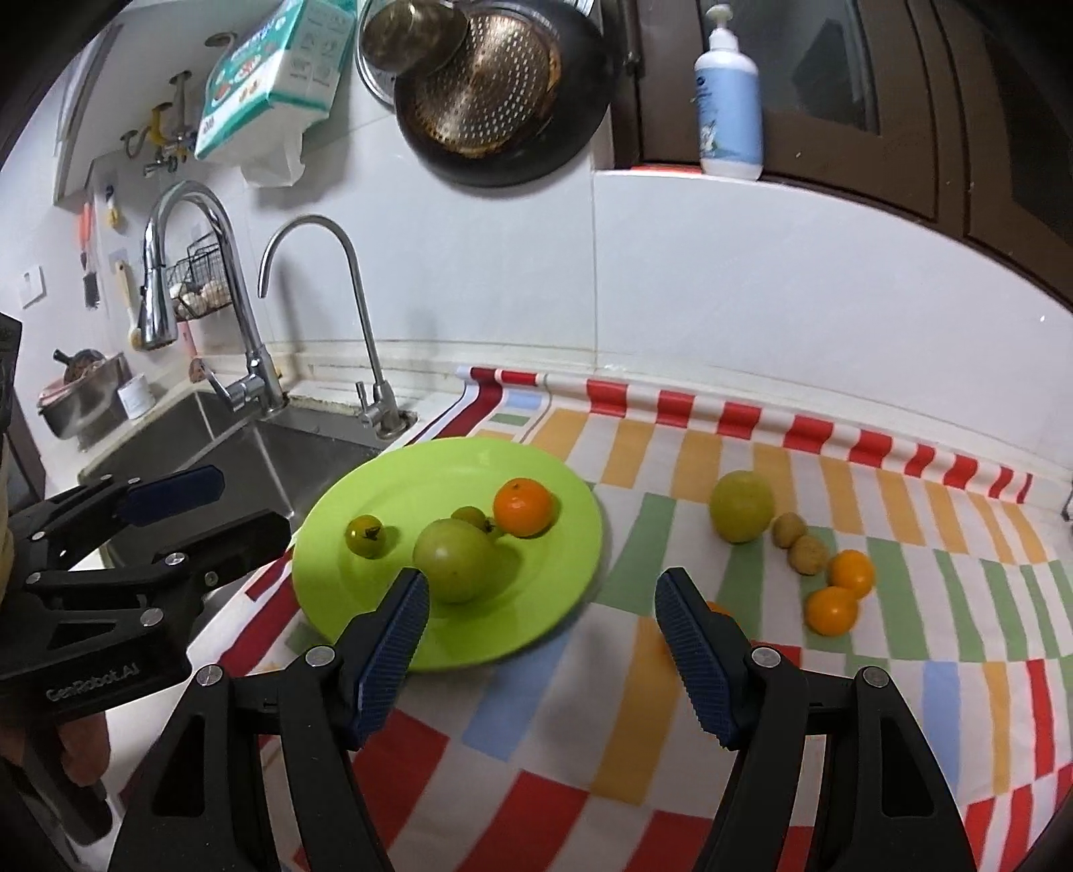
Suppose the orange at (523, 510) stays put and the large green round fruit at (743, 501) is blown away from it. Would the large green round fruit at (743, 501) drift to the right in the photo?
yes
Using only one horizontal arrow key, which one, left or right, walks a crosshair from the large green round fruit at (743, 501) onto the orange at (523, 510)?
left
